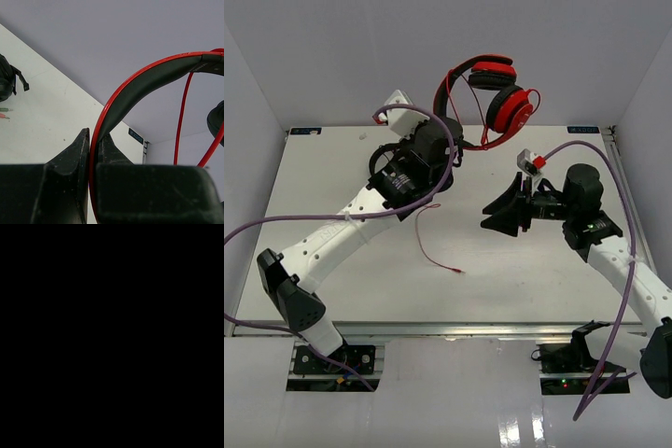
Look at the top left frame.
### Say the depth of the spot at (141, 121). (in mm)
About 795 mm

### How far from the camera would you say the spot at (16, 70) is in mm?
About 445 mm

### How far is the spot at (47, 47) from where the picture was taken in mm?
About 580 mm

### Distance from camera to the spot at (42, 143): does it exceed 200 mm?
Yes

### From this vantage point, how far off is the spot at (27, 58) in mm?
About 554 mm

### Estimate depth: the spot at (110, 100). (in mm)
About 124 mm

